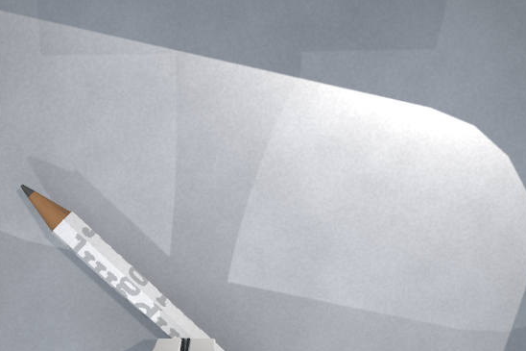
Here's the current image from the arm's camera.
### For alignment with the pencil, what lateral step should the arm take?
Centering the tool tip on the pencil calls for a sideways translation of 15 mm left.

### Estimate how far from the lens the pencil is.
The range from the camera to the pencil is 141 mm.

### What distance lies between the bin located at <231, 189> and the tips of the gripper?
The distance from the fingertips to the bin is 44 mm.

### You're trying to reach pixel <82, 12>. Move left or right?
Horizontally, pixel <82, 12> is offset from the gripper to the left.

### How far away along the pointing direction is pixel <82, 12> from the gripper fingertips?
In the pointing direction, the distance still to close between the jaws and pixel <82, 12> is 5 mm.

